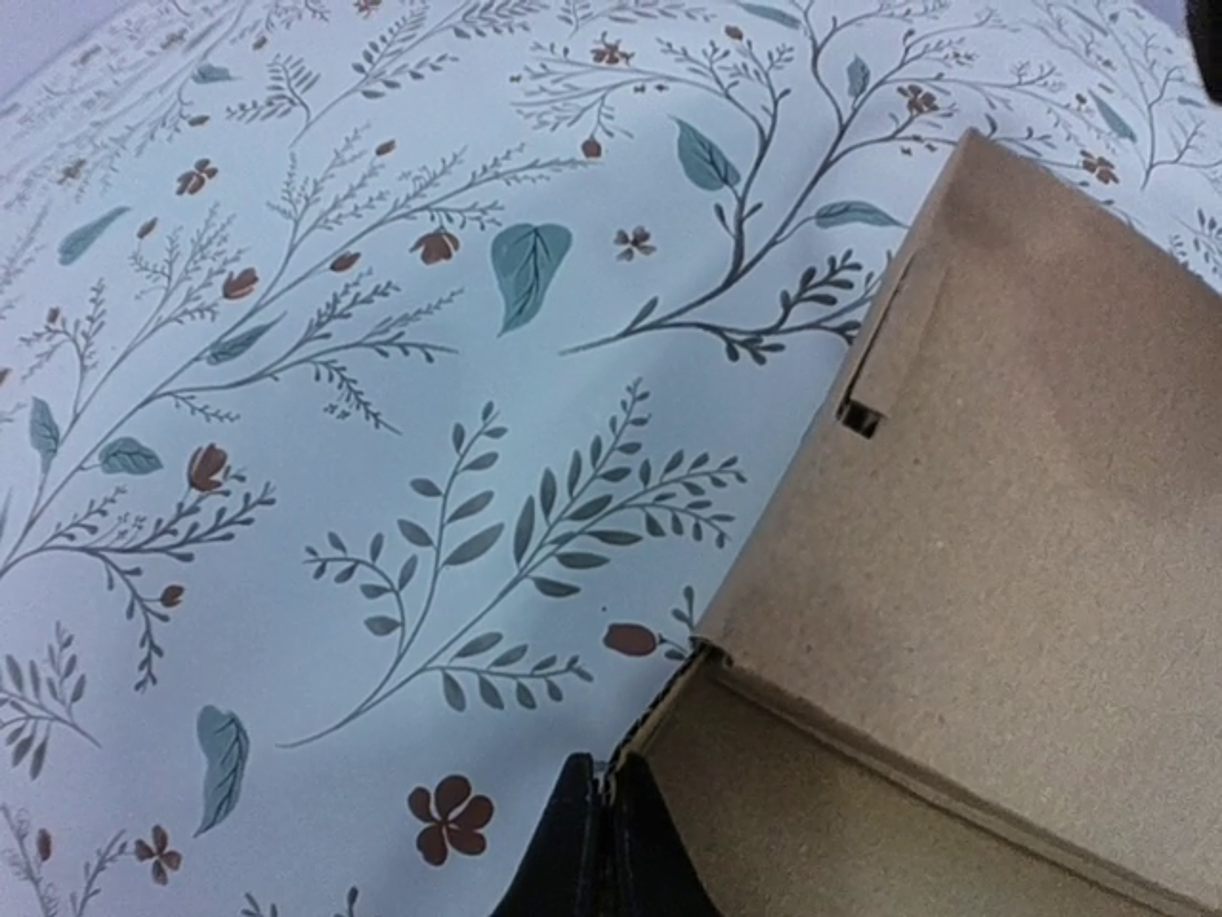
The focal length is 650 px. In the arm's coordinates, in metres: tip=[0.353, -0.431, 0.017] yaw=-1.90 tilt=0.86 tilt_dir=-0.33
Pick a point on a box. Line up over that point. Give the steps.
Box: pixel (957, 535)
Where the gripper would land: (606, 778)
Offset right in the image ≈ 0.044 m
Offset up in the image ≈ 0.030 m
Image right, in the arm's axes = (cos(yaw), sin(yaw)) = (cos(-1.90), sin(-1.90)) = (-0.323, -0.946)
Image up, in the arm's axes = (-sin(yaw), cos(yaw)) = (0.946, -0.323)
Move = offset right * image right + offset up * image up = 0.044 * (-0.323, -0.946) + 0.030 * (0.946, -0.323) = (0.014, -0.051) m
New position = tip + move = (0.353, -0.431) + (0.014, -0.051) = (0.367, -0.482) m
Length of the move = sqrt(0.014^2 + (-0.051)^2) = 0.053 m
Lined up before moving (within 0.02 m)? 0.053 >= 0.02, so no
